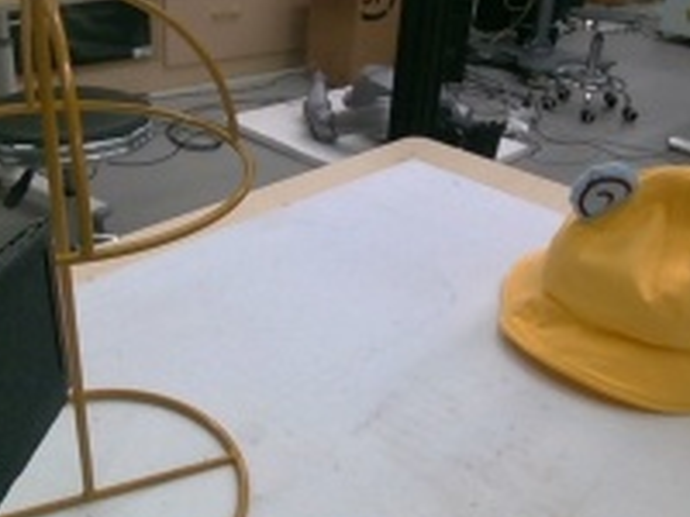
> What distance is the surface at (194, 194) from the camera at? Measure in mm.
Approximately 2169 millimeters.
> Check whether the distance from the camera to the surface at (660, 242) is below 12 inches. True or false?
False.
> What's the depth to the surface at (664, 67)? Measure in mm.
Approximately 4069 millimeters.
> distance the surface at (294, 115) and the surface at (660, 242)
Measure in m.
Approximately 2.379 meters.
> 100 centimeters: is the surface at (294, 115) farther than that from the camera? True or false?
True.
